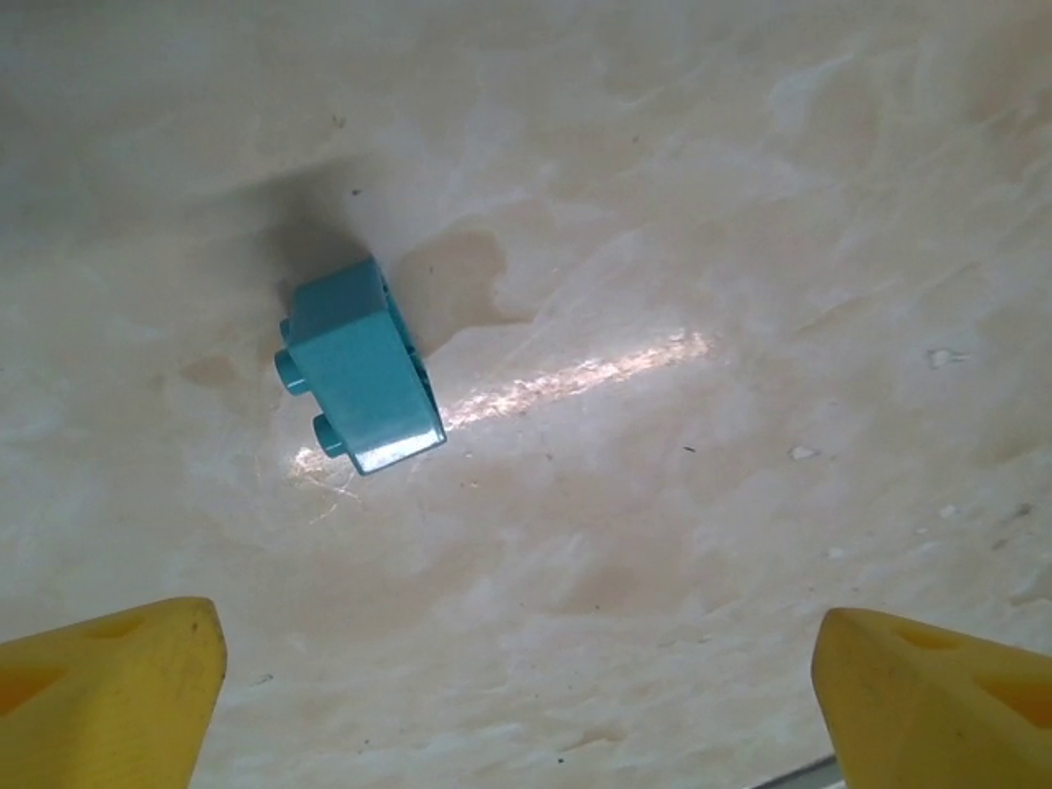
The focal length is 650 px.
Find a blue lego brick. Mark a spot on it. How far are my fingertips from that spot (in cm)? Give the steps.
Where the fingertips would meet: at (520, 636), depth ≈ 9.4 cm
Blue lego brick: at (359, 370), depth ≈ 11.9 cm
Forward = object depth - fingertip depth = 11.9 - 9.4 = 2.5 cm
Right of the fingertips ≈ -3.0 cm
Down from the fingertips ≈ -4.0 cm
Total distance = √(forward² + right² + down²) = √(2.5² + (-3.0)² + (-4.0)²) = 5.6 cm
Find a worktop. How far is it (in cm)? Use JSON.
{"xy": [740, 245], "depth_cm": 16.3}
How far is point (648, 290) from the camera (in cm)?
16.2
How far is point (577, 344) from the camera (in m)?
0.165
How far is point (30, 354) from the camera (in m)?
0.133
